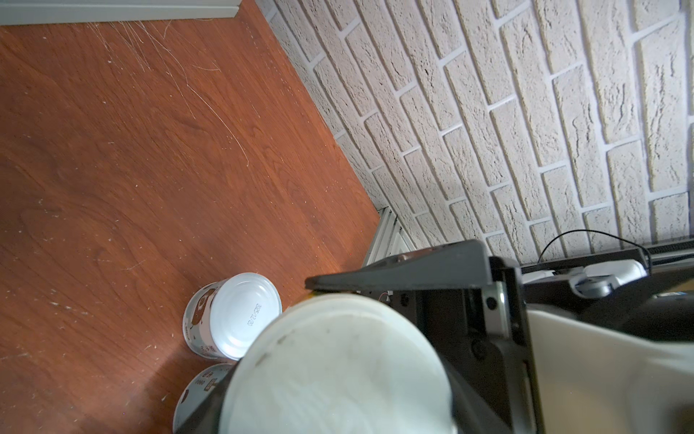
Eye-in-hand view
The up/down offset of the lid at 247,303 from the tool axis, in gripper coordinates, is 8.1 cm down.
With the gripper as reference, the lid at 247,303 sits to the left.
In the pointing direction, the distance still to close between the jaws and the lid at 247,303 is 12.0 cm.
